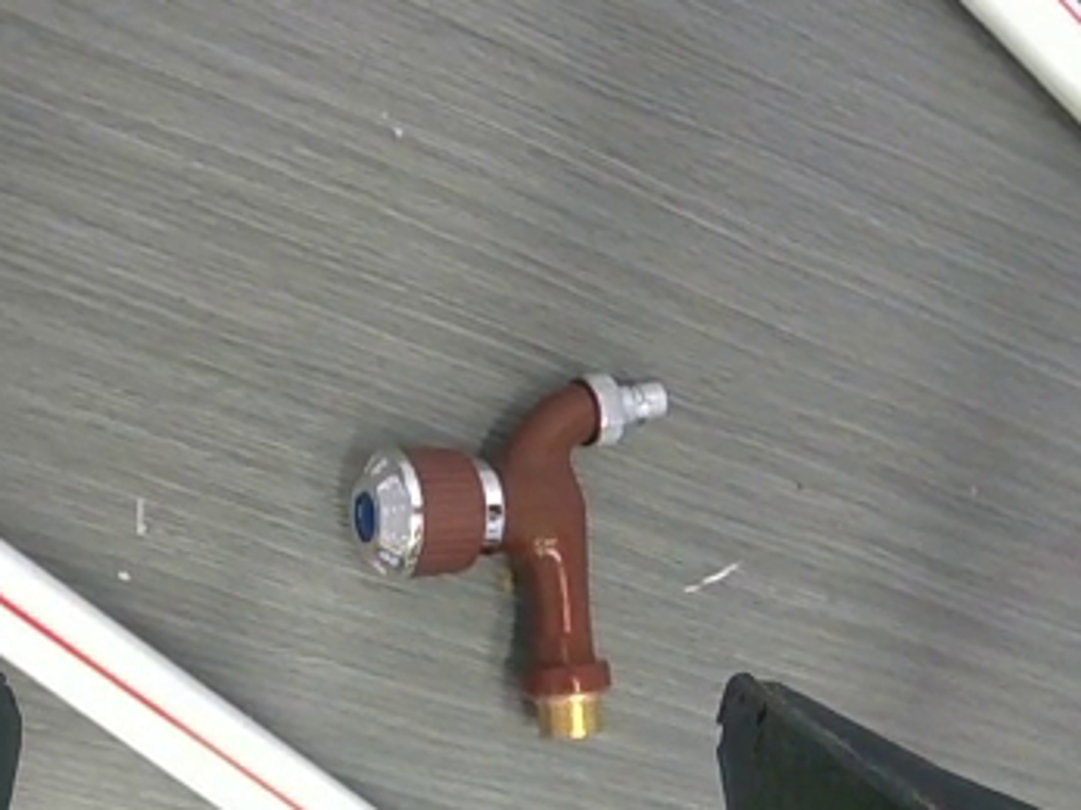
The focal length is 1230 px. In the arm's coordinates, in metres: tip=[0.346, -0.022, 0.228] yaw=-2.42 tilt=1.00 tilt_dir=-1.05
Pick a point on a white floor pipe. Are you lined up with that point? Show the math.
White floor pipe: at (172, 730)
Spot straight below the gripper: (169, 683)
Error right in the image ≈ 0.001 m
Error up in the image ≈ -0.013 m
Image right, in the arm's axes = (cos(yaw), sin(yaw)) = (cos(-2.42), sin(-2.42)) = (-0.751, -0.661)
Image up, in the arm's axes = (-sin(yaw), cos(yaw)) = (0.661, -0.751)
Move = error right × image right + error up × image up = 0.001 × (-0.751, -0.661) + (-0.013) × (0.661, -0.751) = (-0.009, 0.009) m
Target = tip + move = (0.346, -0.022) + (-0.009, 0.009) = (0.337, -0.013) m
Distance to move = √((-0.009)² + 0.009²) = 0.013 m
Lined up (within 0.02 m)? 0.013 < 0.02, so yes
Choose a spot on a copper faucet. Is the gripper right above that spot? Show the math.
Copper faucet: at (531, 528)
Spot straight below the gripper: (169, 683)
Error right in the image ≈ 0.104 m
Error up in the image ≈ 0.044 m
Image right, in the arm's axes = (cos(yaw), sin(yaw)) = (cos(-2.42), sin(-2.42)) = (-0.751, -0.661)
Image up, in the arm's axes = (-sin(yaw), cos(yaw)) = (0.661, -0.751)
Move = error right × image right + error up × image up = 0.104 × (-0.751, -0.661) + 0.044 × (0.661, -0.751) = (-0.049, -0.102) m
Target = tip + move = (0.346, -0.022) + (-0.049, -0.102) = (0.297, -0.124) m
Distance to move = √((-0.049)² + (-0.102)²) = 0.113 m
Lined up (within 0.02 m)? 0.113 ≥ 0.02, so no
